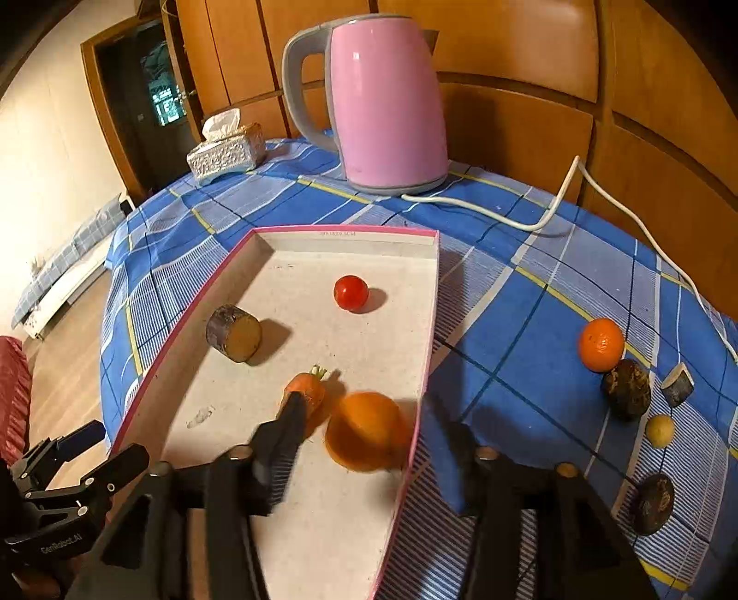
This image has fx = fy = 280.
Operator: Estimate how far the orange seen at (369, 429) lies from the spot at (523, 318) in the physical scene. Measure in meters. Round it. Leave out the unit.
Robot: 0.15
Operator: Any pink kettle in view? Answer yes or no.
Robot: yes
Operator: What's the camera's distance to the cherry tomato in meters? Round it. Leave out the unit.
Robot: 0.20
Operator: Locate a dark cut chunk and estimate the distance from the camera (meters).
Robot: (234, 333), 0.18 m
